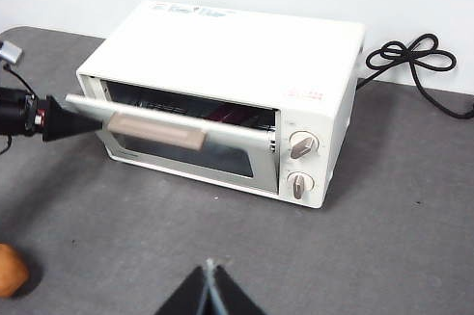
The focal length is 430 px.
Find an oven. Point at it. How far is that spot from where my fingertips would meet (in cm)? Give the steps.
Where the fingertips would meet: pixel (209, 276), depth ≈ 13.4 cm
Oven: pixel (222, 54), depth ≈ 60.1 cm
Ahead = object depth − fingertip depth = 60.1 − 13.4 = 46.7 cm
Right of the fingertips ≈ 1.7 cm
Down from the fingertips ≈ -21.7 cm
Distance = √(ahead² + right² + down²) = √(46.7² + 1.7² + (-21.7)²) = 51.5 cm
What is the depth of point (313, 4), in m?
0.790
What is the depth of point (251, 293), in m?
0.585
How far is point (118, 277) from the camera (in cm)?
61.9
